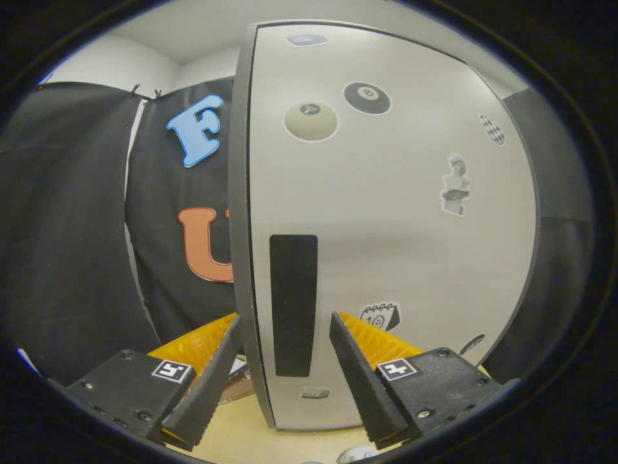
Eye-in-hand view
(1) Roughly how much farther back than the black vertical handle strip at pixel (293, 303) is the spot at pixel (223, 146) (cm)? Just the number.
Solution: 49.7
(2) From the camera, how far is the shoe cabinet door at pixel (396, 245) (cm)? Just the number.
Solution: 16.6
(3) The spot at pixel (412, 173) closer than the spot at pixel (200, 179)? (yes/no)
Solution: yes
